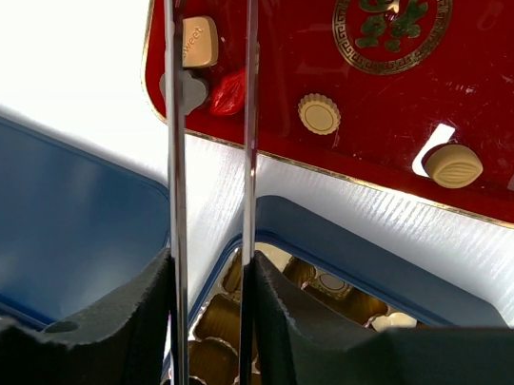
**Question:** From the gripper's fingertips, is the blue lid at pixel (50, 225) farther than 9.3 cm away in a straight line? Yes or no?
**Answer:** yes

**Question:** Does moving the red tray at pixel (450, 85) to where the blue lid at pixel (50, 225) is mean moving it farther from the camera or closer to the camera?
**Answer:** farther

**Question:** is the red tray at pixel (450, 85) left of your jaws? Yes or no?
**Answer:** no

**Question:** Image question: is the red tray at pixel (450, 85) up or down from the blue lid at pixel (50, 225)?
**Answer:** up

